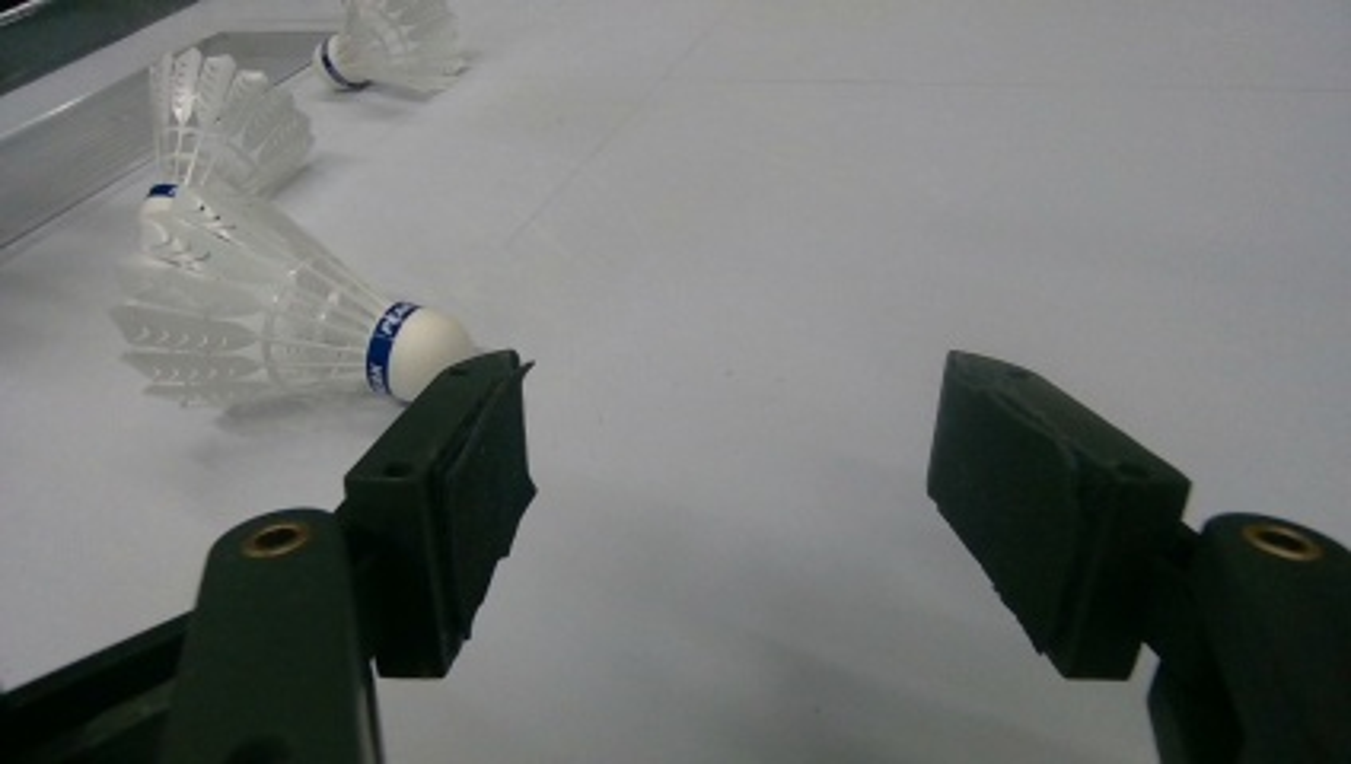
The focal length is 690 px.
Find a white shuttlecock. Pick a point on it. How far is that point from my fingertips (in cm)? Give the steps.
Where the fingertips would meet: at (728, 435), depth: about 11.2 cm
White shuttlecock: at (396, 42), depth: about 34.6 cm
Forward = object depth - fingertip depth = 34.6 - 11.2 = 23.4 cm
Right of the fingertips: about -14.8 cm
Down from the fingertips: about -18.0 cm
Straight-line distance = sqrt(forward^2 + right^2 + down^2) = sqrt(23.4^2 + (-14.8)^2 + (-18.0)^2) = 33.0 cm
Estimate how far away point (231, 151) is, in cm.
27.5
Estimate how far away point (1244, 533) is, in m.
0.06
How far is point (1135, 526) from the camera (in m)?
0.06
